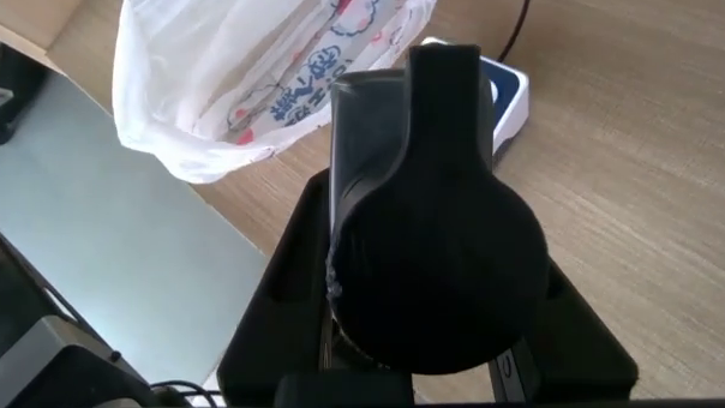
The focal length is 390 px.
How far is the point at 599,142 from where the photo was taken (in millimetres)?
320

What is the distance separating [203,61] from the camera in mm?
426

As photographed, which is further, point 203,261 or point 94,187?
point 94,187

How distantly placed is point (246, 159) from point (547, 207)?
0.267m

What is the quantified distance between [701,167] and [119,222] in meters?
1.643

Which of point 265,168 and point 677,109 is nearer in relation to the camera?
point 677,109

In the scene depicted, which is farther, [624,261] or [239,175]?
[239,175]

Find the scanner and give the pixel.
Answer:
(504, 90)

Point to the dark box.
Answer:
(366, 120)

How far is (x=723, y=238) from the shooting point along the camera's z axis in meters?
0.278

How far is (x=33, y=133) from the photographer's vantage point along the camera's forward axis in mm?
1746

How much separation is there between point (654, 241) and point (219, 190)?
0.400m

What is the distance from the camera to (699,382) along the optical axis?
0.261 metres

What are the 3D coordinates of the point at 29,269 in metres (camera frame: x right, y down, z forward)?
(-0.399, 0.078, 0.465)

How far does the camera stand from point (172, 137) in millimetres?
357

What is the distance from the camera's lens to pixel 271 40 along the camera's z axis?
1.457 ft

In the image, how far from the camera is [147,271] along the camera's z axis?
1.351 m

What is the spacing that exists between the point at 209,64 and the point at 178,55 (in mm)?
34

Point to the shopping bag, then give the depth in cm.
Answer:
(253, 72), 44.5 cm

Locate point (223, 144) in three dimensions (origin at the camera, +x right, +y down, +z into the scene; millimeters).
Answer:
(-127, -55, 359)
